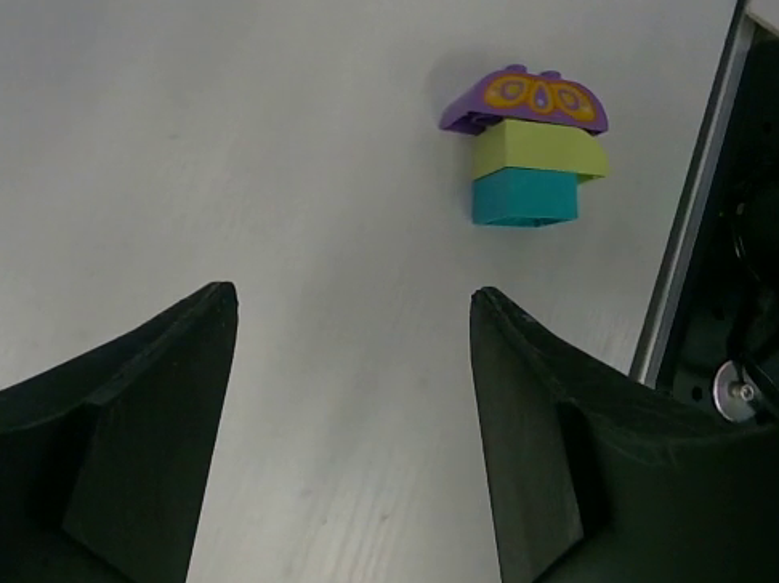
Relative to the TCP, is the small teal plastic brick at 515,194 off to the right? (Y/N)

Y.

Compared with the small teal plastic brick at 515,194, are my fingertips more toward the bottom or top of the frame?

Bottom.

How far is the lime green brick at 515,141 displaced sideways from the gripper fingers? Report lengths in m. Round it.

0.06 m right.

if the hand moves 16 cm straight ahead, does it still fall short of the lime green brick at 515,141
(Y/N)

N.

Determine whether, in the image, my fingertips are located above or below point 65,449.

Above.

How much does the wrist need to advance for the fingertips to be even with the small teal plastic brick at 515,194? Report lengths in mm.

85 mm.

